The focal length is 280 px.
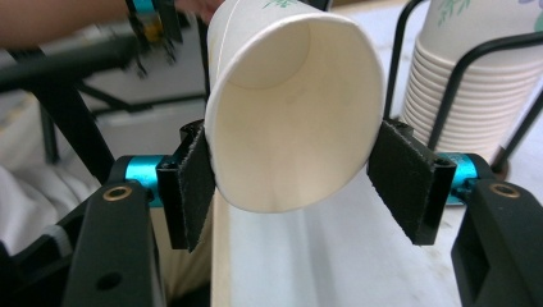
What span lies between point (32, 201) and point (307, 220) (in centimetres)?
29.2

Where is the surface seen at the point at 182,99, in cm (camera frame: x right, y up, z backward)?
(-51.8, 31.6, -162.7)

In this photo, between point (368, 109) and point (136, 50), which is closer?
point (368, 109)

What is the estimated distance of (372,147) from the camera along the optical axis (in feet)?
0.332

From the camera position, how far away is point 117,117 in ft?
5.323

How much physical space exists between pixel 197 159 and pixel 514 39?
0.507 ft

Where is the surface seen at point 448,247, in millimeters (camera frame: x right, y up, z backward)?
(125, -66, -194)

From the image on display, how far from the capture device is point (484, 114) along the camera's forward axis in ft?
0.557

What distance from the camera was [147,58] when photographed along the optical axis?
2.105 m

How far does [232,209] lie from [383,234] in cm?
12.4

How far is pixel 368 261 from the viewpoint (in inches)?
7.72

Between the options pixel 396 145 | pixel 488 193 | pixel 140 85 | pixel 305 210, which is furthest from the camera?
pixel 140 85

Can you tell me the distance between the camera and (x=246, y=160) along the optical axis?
0.114 metres

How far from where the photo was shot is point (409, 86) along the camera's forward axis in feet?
0.660

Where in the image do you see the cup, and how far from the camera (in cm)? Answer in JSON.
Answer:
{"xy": [288, 128], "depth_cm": 13.8}

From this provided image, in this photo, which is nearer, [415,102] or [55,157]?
[415,102]

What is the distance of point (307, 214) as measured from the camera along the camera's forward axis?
0.230 meters

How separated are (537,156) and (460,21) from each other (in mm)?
170
